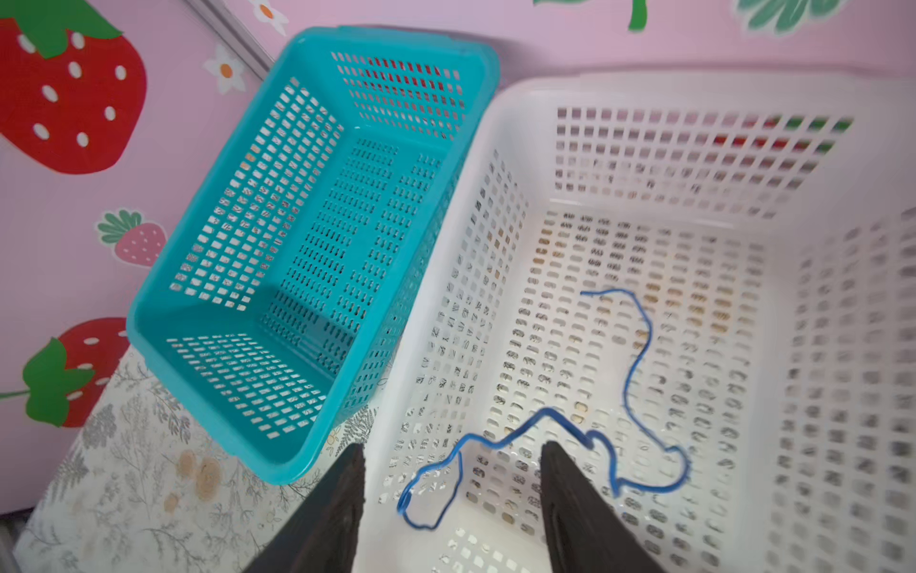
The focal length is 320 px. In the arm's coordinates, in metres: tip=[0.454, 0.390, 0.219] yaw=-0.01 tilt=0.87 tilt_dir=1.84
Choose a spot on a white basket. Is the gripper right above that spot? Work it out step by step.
White basket: pixel (650, 184)
Going straight down, the gripper lands at: (520, 427)
Offset right in the image ≈ 0.121 m
Offset up in the image ≈ 0.172 m
Image right, in the arm's axes = (cos(yaw), sin(yaw)) = (cos(-0.01), sin(-0.01)) = (1.000, -0.010)
Image up, in the arm's axes = (-sin(yaw), cos(yaw)) = (0.010, 1.000)
Move = offset right × image right + offset up × image up = 0.121 × (1.000, -0.010) + 0.172 × (0.010, 1.000) = (0.123, 0.171) m
Goal = tip + move = (0.454, 0.390) + (0.123, 0.171) = (0.577, 0.561) m
Distance to move = √(0.123² + 0.171²) = 0.211 m
Lined up (within 0.02 m)? 0.211 ≥ 0.02, so no
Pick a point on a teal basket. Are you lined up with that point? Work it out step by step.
Teal basket: pixel (275, 301)
Going straight down, the gripper lands at: (520, 427)
Offset right in the image ≈ -0.287 m
Offset up in the image ≈ 0.130 m
Image right, in the arm's axes = (cos(yaw), sin(yaw)) = (cos(-0.01), sin(-0.01)) = (1.000, -0.010)
Image up, in the arm's axes = (-sin(yaw), cos(yaw)) = (0.010, 1.000)
Move = offset right × image right + offset up × image up = -0.287 × (1.000, -0.010) + 0.130 × (0.010, 1.000) = (-0.286, 0.133) m
Goal = tip + move = (0.454, 0.390) + (-0.286, 0.133) = (0.168, 0.523) m
Distance to move = √((-0.286)² + 0.133²) = 0.315 m
Lined up (within 0.02 m)? 0.315 ≥ 0.02, so no
